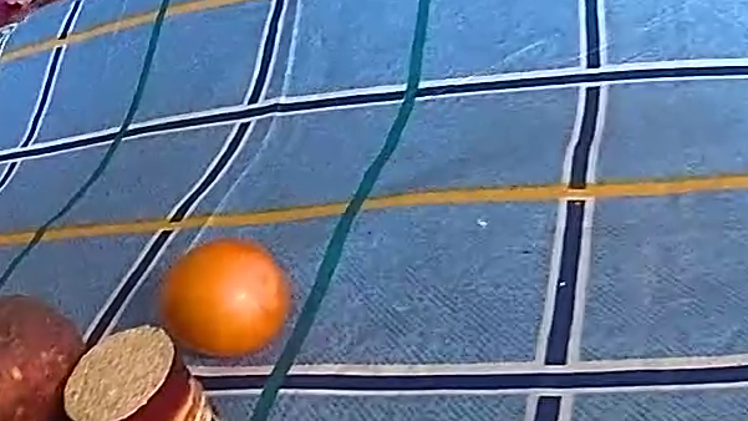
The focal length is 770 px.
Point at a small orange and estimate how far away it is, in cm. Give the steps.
Position in the image: (222, 302)
Edges: (159, 298), (289, 298)
Apparent size = 289 - 159 = 130 px
Real size ≈ 3.8 cm
Depth = focal length × real size / apparent size = 770 × 3.8 / 130 = 22.5 cm
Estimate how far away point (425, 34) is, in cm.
33.2
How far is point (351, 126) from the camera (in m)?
0.32
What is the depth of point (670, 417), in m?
0.17
